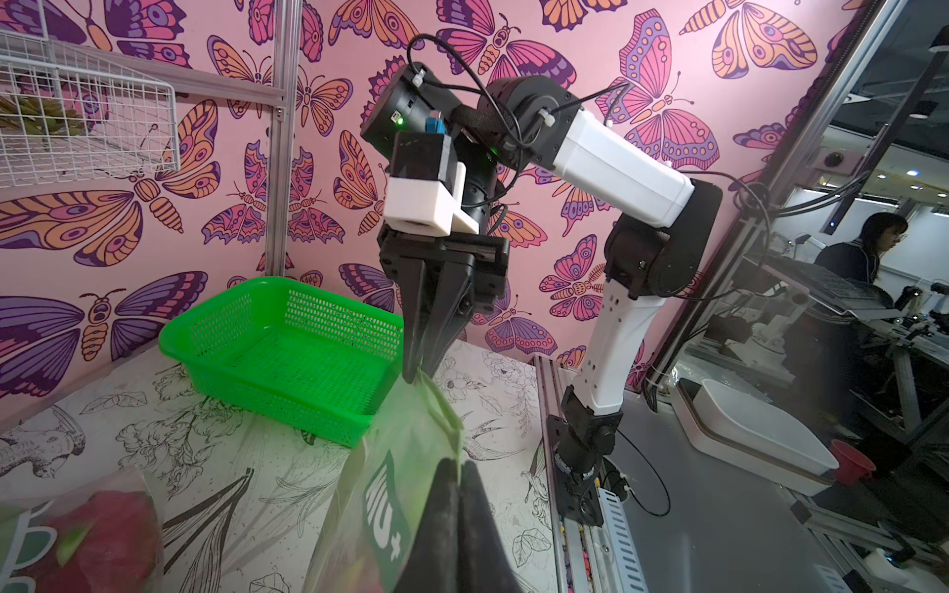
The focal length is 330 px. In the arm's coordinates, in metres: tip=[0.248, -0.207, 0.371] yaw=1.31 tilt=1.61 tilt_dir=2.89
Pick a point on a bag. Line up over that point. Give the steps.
Bag: at (80, 542)
Spot straight below the gripper: below the picture
Error right in the picture ≈ -0.248 m
Error up in the picture ≈ 0.094 m
Picture right, in the arm's axes = (cos(yaw), sin(yaw)) = (cos(1.31), sin(1.31)) = (0.258, 0.966)
Picture up, in the arm's axes = (-sin(yaw), cos(yaw)) = (-0.966, 0.258)
Move = error right × picture right + error up × picture up = -0.248 × (0.258, 0.966) + 0.094 × (-0.966, 0.258) = (-0.155, -0.215) m
New position = tip + move = (0.248, -0.207) + (-0.155, -0.215) = (0.093, -0.422) m
Length of the move = √((-0.155)² + (-0.215)²) = 0.265 m
Already lined up (within 0.02 m)? 0.265 ≥ 0.02, so no
